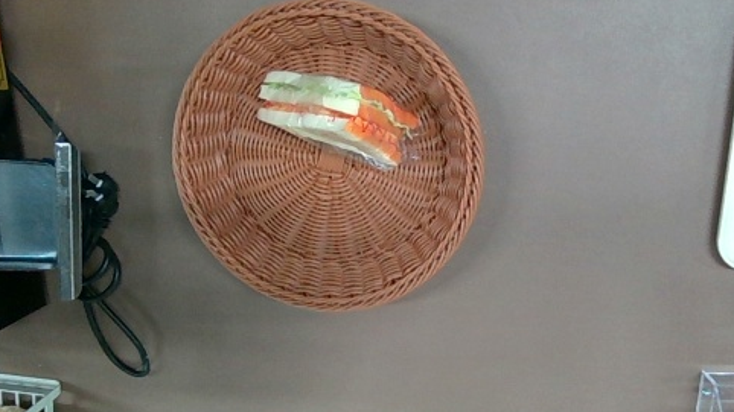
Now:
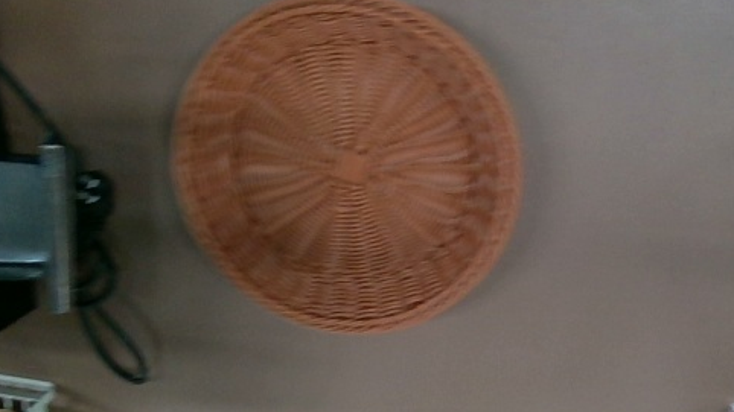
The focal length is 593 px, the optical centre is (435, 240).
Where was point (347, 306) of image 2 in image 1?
[334, 286]
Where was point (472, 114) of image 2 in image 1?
[439, 104]
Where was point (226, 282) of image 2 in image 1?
[221, 273]
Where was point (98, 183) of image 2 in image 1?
[103, 182]
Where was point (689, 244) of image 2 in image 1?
[646, 216]
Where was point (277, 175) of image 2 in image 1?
[267, 169]
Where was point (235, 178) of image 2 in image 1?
[228, 172]
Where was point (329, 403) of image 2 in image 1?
[321, 388]
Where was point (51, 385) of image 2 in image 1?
[57, 383]
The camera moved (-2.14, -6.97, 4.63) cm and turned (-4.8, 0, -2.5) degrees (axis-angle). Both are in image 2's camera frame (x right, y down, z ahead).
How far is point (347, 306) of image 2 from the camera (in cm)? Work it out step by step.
In image 1: (334, 286)
Lens distortion: small
With the camera's turn undone = (334, 286) rotated by (4.8, 0, 2.5) degrees = (333, 232)
Shift in y = 232 - 306 = -74 px
Pixels from centre = 232 - 240 = -8 px
Depth = (focal length * move down - pixels from centre * move ahead) / shift = (593 * (-6.97) - (-8) * 4.63) / (-74) = (-4133.21 - (-37.04)) / (-74) = -4096.17 / (-74) = 55.4 cm
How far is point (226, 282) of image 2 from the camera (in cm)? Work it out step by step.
In image 1: (221, 273)
Lens distortion: small
With the camera's turn undone = (221, 273) rotated by (4.8, 0, 2.5) degrees = (221, 214)
Shift in y = 214 - 282 = -68 px
Pixels from centre = 214 - 240 = -26 px
Depth = (focal length * move down - pixels from centre * move ahead) / shift = (593 * (-6.97) - (-26) * 4.63) / (-68) = (-4133.21 - (-120.38)) / (-68) = -4012.83 / (-68) = 59.0 cm
